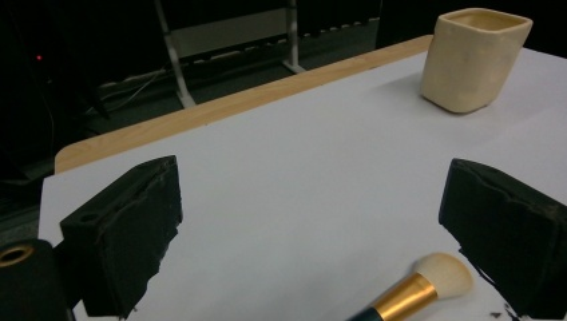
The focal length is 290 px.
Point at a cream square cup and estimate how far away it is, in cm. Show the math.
Location: (480, 35)
Endpoints: (429, 48), (510, 70)
Span in the image = √((510 - 429)² + (70 - 48)²) = 84 px
True span ≈ 10.2 cm
Distance = focal length · true span / span in the image = 290 · 10.2 / 84 = 35.2 cm
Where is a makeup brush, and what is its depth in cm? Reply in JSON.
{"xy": [440, 280], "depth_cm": 20.5}
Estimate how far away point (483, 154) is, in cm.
33.2
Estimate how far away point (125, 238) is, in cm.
6.6
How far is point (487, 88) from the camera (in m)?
0.37
